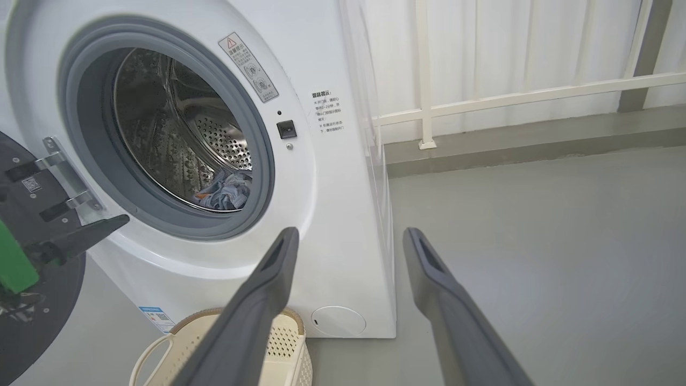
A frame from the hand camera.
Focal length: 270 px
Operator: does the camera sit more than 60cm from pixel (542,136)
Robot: Yes
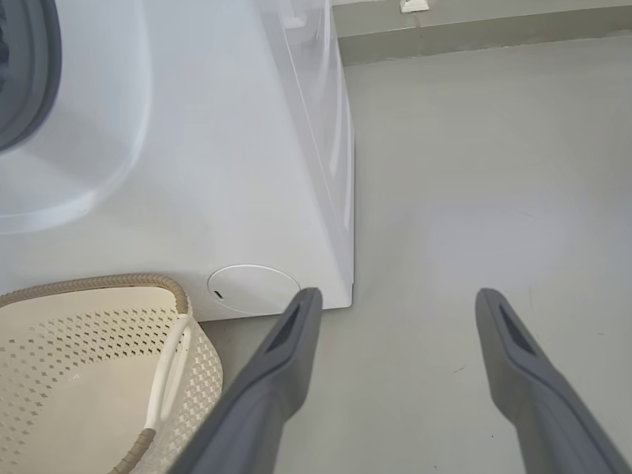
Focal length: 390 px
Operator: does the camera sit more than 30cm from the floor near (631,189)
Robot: Yes
